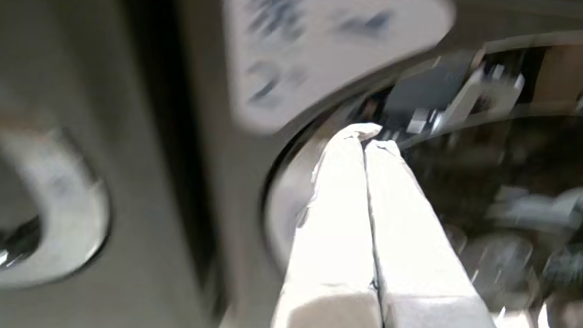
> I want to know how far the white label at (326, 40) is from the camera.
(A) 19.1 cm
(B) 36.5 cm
(B)
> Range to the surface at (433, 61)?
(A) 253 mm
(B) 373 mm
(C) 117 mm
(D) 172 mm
(B)
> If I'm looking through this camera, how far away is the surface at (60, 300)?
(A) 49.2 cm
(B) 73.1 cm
(B)
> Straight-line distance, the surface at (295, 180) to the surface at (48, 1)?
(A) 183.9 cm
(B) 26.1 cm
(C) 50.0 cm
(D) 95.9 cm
(B)
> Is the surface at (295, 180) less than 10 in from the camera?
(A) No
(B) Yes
(A)
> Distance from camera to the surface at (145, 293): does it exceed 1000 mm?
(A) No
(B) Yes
(A)
